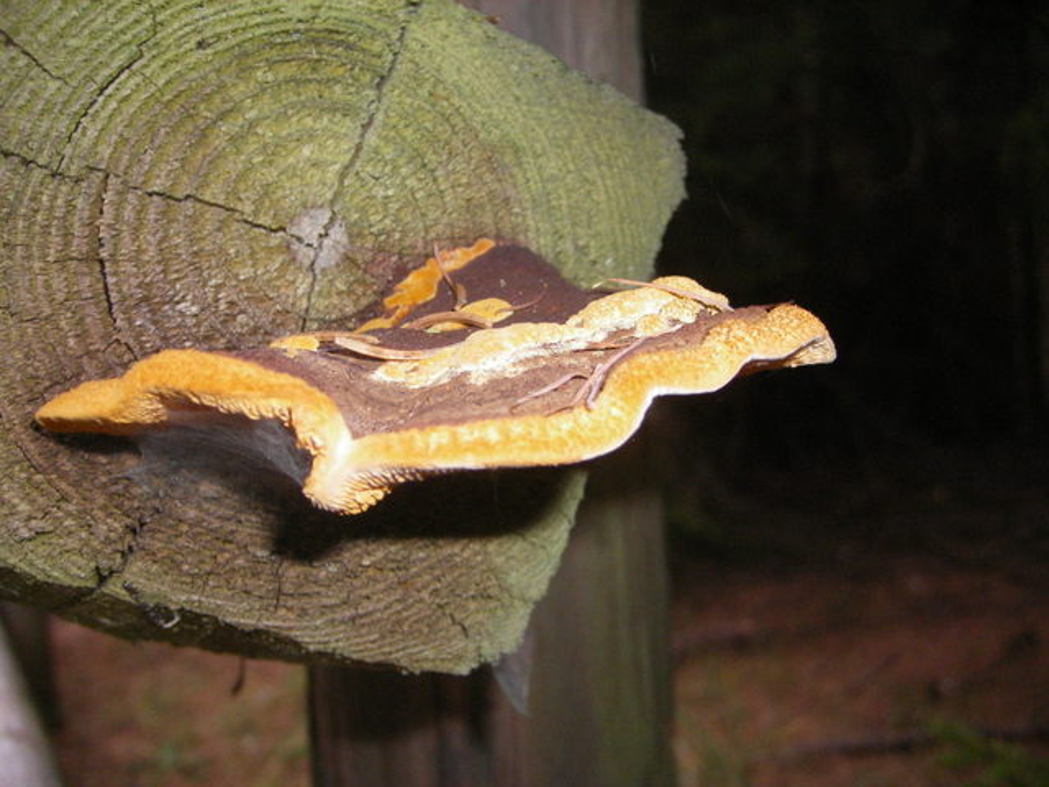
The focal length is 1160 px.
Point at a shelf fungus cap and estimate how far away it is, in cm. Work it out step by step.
Location: (456, 371)
Edge pixels: (43, 423), (823, 332)
Apparent size = √((823 − 43)² + (423 − 332)²) = 785 px
True size ≈ 11.5 cm
Depth = focal length × true size / apparent size = 1160 × 11.5 / 785 = 17.0 cm
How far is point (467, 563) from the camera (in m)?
0.239
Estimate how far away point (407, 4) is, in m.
0.223
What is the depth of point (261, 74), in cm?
21.0
